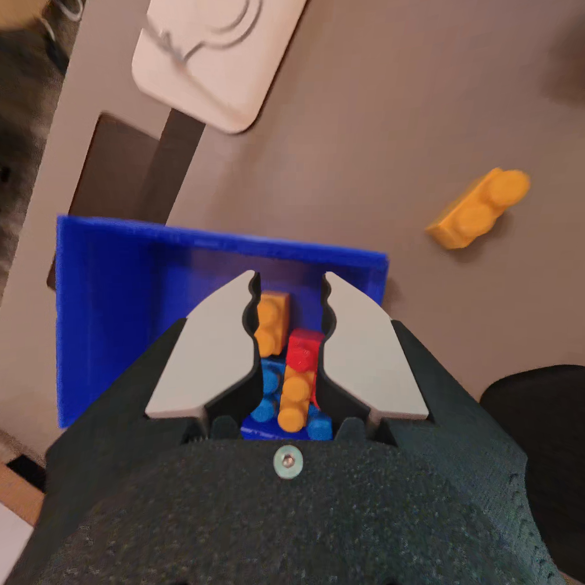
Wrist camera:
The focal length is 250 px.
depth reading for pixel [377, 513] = 0.043 m.
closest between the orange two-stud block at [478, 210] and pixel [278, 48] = The orange two-stud block at [478, 210].
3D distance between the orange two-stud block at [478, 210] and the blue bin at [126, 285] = 0.360 m.
